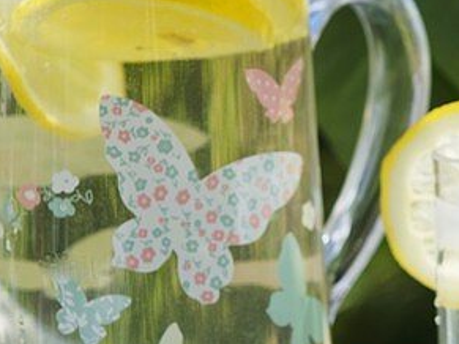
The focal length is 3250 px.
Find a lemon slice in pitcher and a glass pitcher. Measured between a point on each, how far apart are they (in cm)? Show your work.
Lemon slice in pitcher: at (161, 8), depth ≈ 96.8 cm
Glass pitcher: at (153, 258), depth ≈ 97.4 cm
Offset across the image ≈ 7.4 cm
Depth offset = 97.4 - 96.8 = 0.6 cm
Distance = √(offset across the image² + depth offset²) = √(7.4² + 0.6²) = 7.4 cm
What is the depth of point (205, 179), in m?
0.977
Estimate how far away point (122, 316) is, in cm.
97.3
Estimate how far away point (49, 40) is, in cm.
97.1
